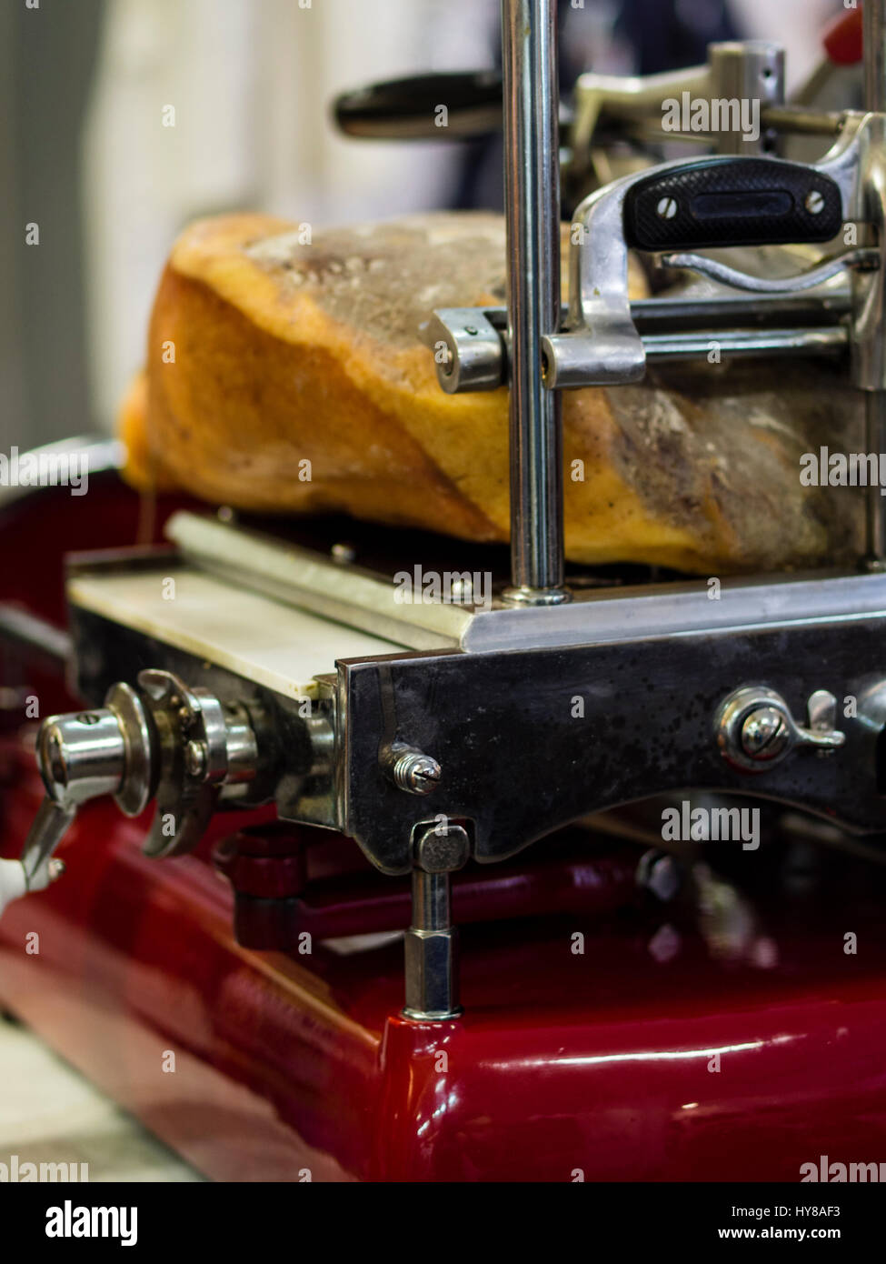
(1) Ignore everything else; how wide is the black rubber handle grip at (733, 205)? Answer in a sentence.
Solution: The span of the black rubber handle grip at (733, 205) from edge to edge is 3.7 cm.
(2) How much length does the chrome knob at (772, 727) have? Answer in a sentence.
Solution: The true length of the chrome knob at (772, 727), not its pixel size, is 5.4 cm.
(3) Report the point-to-point distance between the black rubber handle grip at (733, 205) and the metal lever at (772, 282). Answer in a sentence.
Solution: The metal lever at (772, 282) lies at a distance from the black rubber handle grip at (733, 205) of about 4.3 cm.
(4) Estimate the distance between the camera and the black rubber handle grip at (733, 205). Answer in a sentence.
Solution: The black rubber handle grip at (733, 205) has a depth from the camera of 117.3 cm.
(5) Is the chrome knob at (772, 727)'s width under 2 cm?
Solution: no
